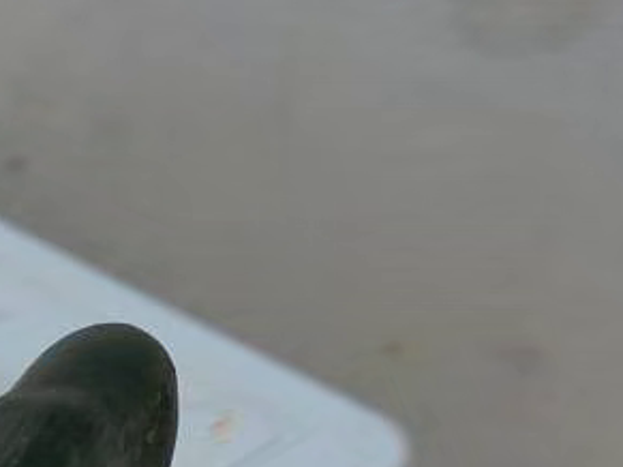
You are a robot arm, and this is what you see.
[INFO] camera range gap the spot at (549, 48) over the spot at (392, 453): 0.090 m
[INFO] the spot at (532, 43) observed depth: 0.363 m
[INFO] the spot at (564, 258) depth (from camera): 0.377 m
